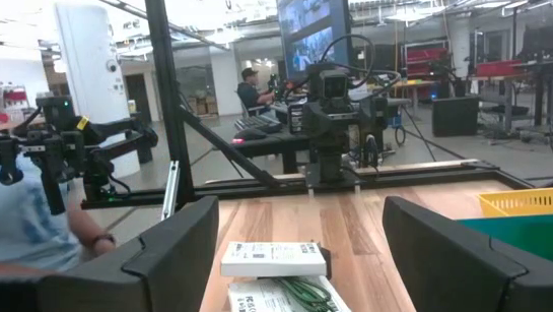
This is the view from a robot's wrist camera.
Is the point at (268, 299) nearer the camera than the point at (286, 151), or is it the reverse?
The point at (268, 299)
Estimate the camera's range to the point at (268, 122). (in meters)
1.39m
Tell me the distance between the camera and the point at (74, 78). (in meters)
3.12m
